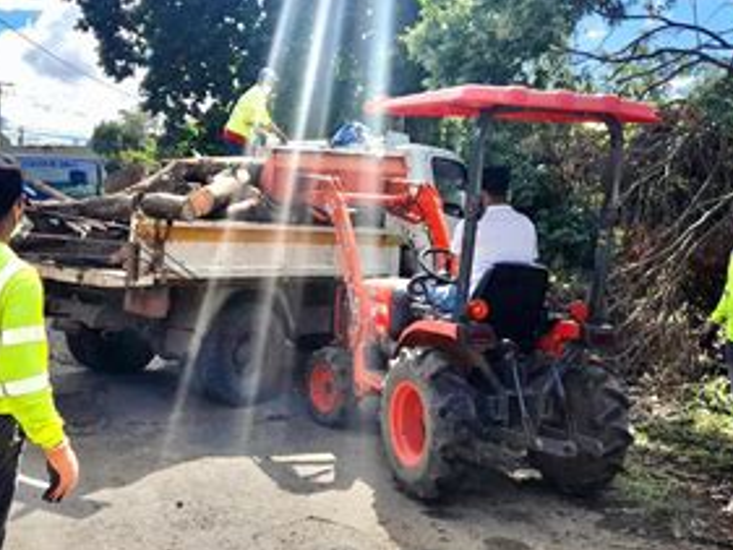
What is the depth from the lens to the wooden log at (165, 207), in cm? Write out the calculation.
Edge pixels: (138, 201), (184, 204)
Actual size across the line of sight ≈ 35.0 cm
Size in the image = √((184 - 138)² + (204 - 201)²) = 46 px
Focal length ≈ 940 px
Depth = focal length × actual size / size in the image = 940 × 35.0 / 46 = 715.2 cm
